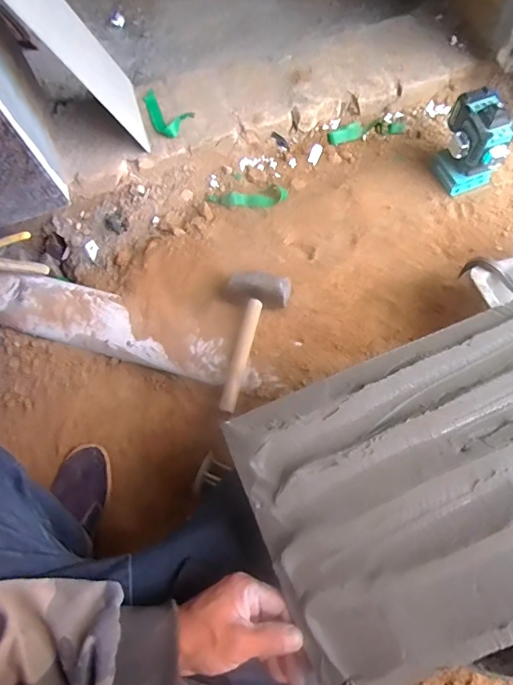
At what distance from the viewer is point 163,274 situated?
902 millimetres

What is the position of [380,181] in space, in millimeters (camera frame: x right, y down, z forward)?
(276, -358, 983)

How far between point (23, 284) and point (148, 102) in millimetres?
488

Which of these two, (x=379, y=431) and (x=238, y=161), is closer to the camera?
(x=379, y=431)

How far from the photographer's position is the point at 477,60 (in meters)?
1.03

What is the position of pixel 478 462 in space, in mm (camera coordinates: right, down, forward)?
(206, 111, 409)

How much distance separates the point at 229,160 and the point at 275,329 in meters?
0.43

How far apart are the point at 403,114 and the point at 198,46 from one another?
1.733 ft

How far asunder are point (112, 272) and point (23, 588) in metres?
0.67

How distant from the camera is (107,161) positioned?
97.2 cm

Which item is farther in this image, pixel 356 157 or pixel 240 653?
pixel 356 157

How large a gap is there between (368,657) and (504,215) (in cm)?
89.4

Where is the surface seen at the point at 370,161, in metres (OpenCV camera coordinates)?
(0.263, -0.417, 1.019)

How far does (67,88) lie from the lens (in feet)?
3.56

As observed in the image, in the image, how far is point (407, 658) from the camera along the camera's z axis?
377mm

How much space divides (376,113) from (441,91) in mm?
172

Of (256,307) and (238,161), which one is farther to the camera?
(238,161)

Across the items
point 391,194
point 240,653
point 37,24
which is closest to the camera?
point 240,653

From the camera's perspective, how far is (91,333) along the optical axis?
85.3 centimetres

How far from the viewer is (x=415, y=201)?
0.96m

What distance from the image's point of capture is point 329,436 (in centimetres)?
43.6

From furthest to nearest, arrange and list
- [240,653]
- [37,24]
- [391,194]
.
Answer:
[391,194], [37,24], [240,653]

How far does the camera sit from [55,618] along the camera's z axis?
1.216 feet
